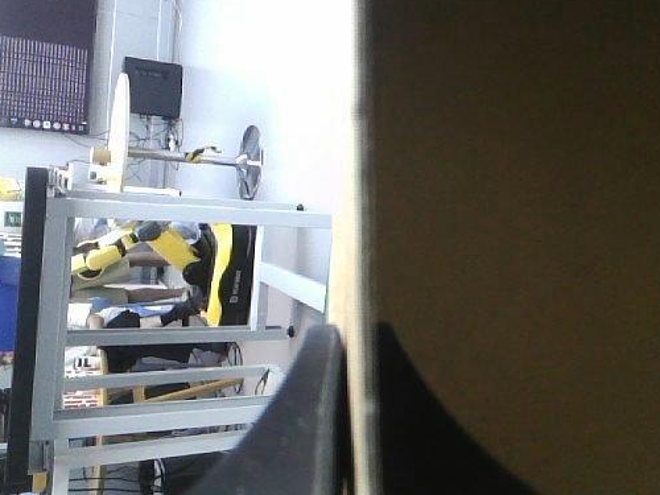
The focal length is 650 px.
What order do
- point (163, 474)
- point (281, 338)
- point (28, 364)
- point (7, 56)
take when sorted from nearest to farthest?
point (28, 364) < point (163, 474) < point (281, 338) < point (7, 56)

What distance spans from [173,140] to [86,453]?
3674 mm

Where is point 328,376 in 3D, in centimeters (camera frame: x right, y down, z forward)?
(0.0, 1.9, 9.7)

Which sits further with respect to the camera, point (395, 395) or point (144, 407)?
point (144, 407)

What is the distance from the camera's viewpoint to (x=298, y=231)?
291.8 centimetres

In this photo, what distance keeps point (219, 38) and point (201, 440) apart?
3.084 metres

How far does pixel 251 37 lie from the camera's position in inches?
148.20

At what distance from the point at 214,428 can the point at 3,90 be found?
382.0 centimetres

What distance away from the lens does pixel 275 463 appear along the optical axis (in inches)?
3.00

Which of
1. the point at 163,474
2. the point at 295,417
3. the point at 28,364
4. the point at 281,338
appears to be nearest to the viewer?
the point at 295,417

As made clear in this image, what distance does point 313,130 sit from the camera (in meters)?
2.850

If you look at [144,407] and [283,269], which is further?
[283,269]

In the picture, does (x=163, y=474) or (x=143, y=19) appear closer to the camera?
(x=163, y=474)

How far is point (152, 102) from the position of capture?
523.4cm

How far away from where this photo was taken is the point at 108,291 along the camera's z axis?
3.854m

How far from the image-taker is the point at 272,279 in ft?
9.940

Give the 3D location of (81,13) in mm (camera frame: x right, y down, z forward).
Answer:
(-1912, -1803, 4999)

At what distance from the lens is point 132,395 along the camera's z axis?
10.376 ft

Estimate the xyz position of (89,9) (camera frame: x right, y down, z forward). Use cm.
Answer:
(-186.1, -184.3, 502.0)

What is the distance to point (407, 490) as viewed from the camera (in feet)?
0.229

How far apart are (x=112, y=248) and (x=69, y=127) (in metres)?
2.190

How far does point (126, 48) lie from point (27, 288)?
13.849 feet
